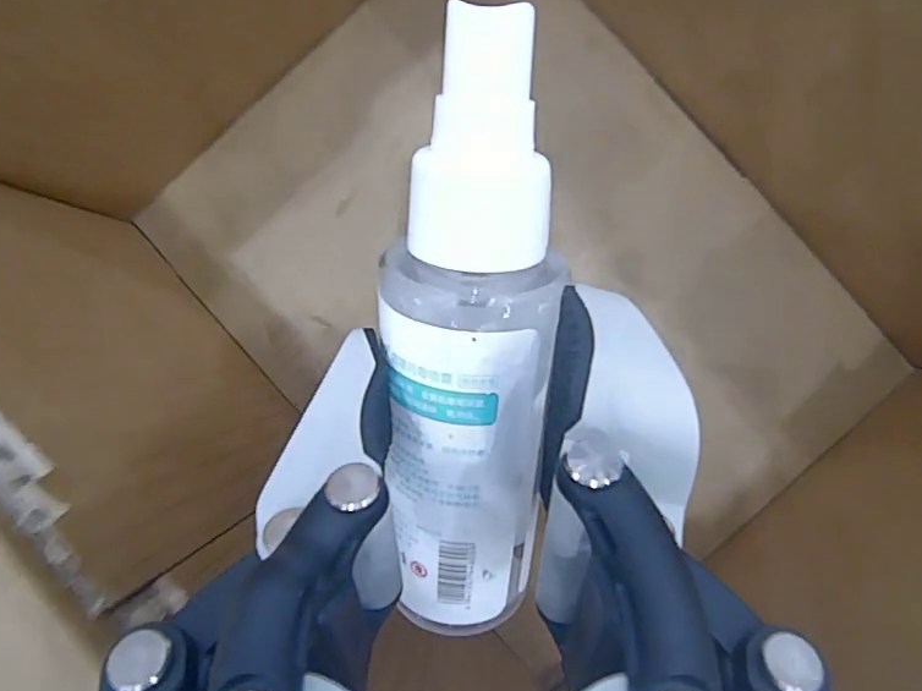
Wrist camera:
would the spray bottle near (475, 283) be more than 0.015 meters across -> yes
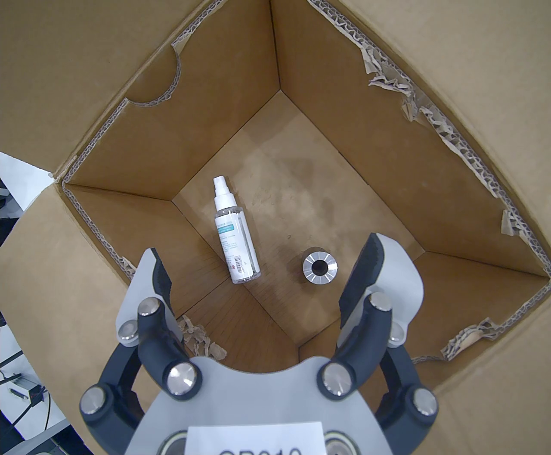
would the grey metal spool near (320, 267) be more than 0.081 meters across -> no
